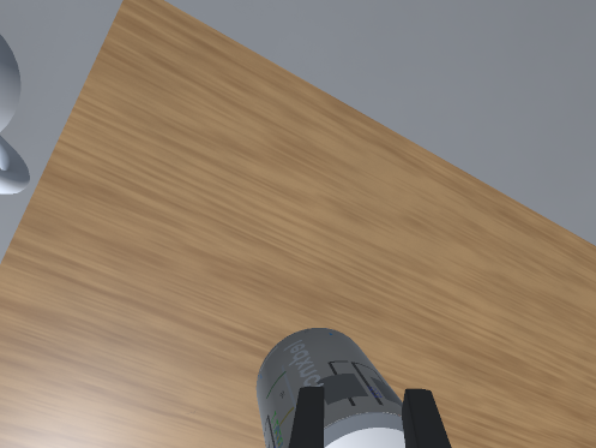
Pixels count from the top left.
Input: Distance of the can at (350, 422) from the lens?
1: 0.18 m
2: 0.40 m
Output: 1: 0.18 m
Input: How far away does the spot at pixel (37, 11) sit from the point where this was shot?
1: 0.24 m
2: 0.15 m
3: 0.39 m
4: 0.09 m
Output: 1: 0.24 m
Input: How far are the spot at pixel (194, 73) and the can at (350, 422) from each other?
1: 0.11 m
2: 0.20 m
3: 0.06 m
Output: 2: 0.20 m
Input: How far is the spot at pixel (36, 291) from me, looking through this camera?
1: 0.06 m
2: 0.12 m
3: 0.26 m
Output: 3: 0.26 m
Input: How far is the spot at pixel (194, 73) from me, looking through this camera?
1: 0.17 m
2: 0.26 m
Output: 2: 0.26 m
Input: Distance, the spot at pixel (84, 302) to the spot at pixel (41, 12)?
1: 0.15 m
2: 0.24 m
Output: 1: 0.15 m
